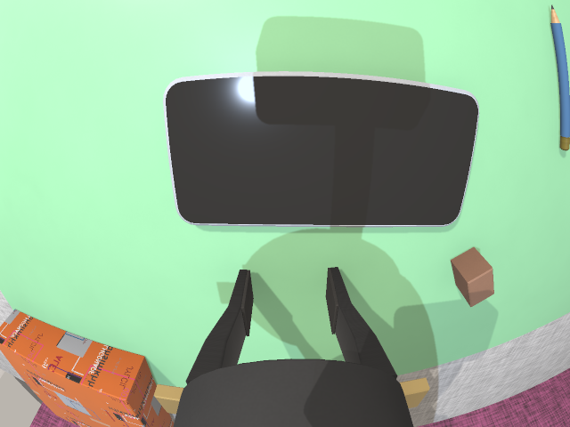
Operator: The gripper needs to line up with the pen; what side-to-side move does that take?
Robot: 0.155 m to the right.
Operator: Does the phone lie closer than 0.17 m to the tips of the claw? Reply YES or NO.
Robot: YES.
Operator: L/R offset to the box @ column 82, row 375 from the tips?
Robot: 0.163 m to the left.
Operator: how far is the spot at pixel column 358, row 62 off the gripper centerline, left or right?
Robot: 0.029 m to the right.
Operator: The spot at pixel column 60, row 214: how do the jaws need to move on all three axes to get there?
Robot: 0.144 m to the left, then 0.038 m up, then 0.008 m forward.
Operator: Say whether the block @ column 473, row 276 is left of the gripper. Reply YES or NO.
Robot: NO.
